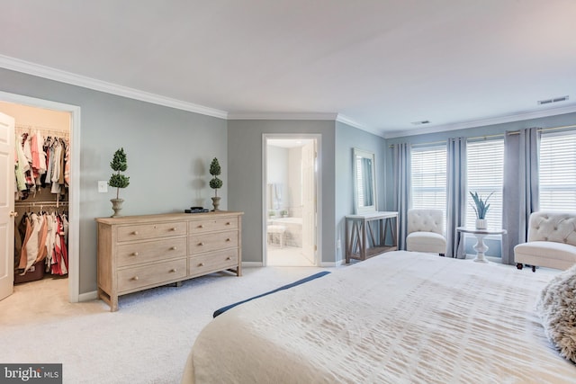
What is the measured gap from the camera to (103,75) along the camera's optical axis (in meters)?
3.00

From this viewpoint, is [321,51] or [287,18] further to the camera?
[321,51]

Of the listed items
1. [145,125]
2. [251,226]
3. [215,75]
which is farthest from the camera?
[251,226]

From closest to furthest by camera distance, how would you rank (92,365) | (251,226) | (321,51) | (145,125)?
(92,365) → (321,51) → (145,125) → (251,226)

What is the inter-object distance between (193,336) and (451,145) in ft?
16.7

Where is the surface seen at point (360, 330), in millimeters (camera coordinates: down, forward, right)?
(544, 1123, 284)

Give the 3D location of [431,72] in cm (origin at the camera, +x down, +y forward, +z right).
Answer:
(-122, 292, 147)

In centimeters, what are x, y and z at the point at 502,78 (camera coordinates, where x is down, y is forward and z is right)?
(-123, 310, 232)

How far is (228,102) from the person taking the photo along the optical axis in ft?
12.8

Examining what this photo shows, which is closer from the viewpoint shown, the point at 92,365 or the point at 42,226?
the point at 92,365

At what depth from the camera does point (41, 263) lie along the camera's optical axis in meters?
3.85

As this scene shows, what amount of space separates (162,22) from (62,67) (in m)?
1.50

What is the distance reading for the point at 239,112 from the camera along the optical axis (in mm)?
4359

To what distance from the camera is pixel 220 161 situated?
4371 mm

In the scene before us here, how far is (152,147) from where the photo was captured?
366 centimetres

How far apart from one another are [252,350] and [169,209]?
123 inches

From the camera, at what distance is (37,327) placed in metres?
2.46

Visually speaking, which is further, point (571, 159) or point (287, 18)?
point (571, 159)

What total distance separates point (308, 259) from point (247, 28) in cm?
377

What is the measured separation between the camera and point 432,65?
2.76 m

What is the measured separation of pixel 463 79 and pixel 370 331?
311 cm

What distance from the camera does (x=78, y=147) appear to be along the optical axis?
10.1 feet

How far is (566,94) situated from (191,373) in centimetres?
502
